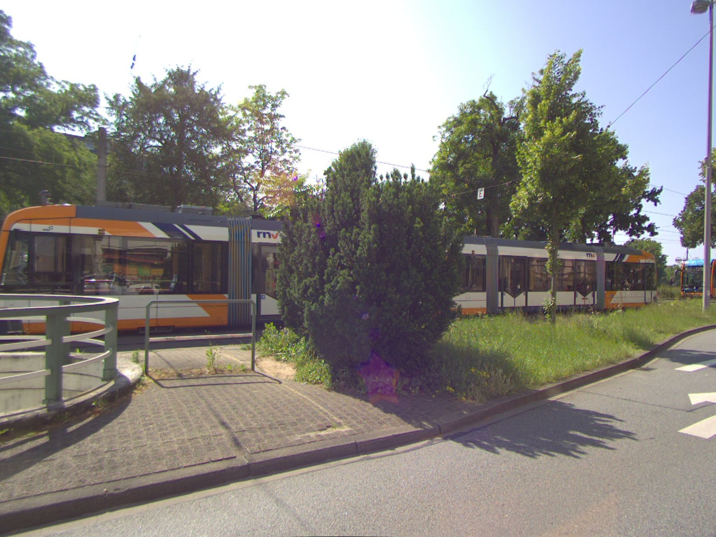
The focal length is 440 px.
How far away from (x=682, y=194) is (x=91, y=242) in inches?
2788

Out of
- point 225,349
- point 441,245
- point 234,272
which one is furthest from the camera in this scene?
point 234,272

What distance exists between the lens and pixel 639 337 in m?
10.6

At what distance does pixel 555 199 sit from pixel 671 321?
6046 millimetres

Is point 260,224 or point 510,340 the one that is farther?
point 260,224

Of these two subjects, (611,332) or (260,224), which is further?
(260,224)

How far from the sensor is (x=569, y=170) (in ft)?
35.5

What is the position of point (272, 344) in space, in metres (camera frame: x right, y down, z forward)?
(-1.63, 1.39, 8.29)

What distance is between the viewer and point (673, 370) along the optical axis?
24.8 feet

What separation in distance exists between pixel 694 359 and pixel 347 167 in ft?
25.0

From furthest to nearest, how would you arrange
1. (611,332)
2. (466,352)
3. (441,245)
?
(611,332)
(466,352)
(441,245)

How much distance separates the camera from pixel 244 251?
1287 centimetres

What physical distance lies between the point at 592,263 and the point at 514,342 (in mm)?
17272

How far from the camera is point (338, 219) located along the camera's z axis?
630 cm

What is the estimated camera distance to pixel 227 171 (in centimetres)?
2173

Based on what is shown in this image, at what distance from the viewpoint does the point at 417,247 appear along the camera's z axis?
614cm

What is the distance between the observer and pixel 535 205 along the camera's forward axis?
460 inches

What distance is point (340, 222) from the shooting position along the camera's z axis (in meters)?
6.28

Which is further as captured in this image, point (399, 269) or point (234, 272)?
point (234, 272)

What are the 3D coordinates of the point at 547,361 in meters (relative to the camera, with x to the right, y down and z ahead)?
(2.90, 1.37, 6.85)

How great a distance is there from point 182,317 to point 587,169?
11077 millimetres

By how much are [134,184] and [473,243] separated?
15.9 m

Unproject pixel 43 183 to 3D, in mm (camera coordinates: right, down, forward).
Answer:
(-19552, -5099, 26782)
